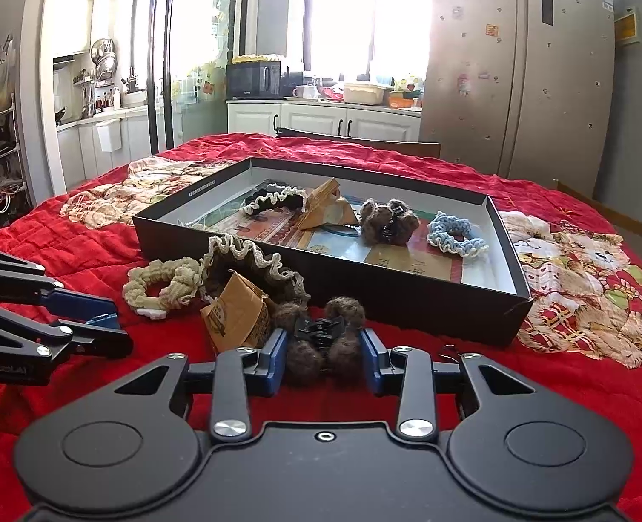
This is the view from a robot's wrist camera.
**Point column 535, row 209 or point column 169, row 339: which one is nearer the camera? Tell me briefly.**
Point column 169, row 339 is closer to the camera.

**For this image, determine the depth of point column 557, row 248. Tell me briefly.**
31.1 cm from the camera.

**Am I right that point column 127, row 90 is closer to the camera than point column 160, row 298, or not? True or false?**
False

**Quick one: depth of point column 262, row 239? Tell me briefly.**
Close to 28.8 cm.

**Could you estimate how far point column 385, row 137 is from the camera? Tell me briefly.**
171.9 cm or so.

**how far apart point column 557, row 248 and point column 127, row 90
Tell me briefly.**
I'd say 407.5 cm.

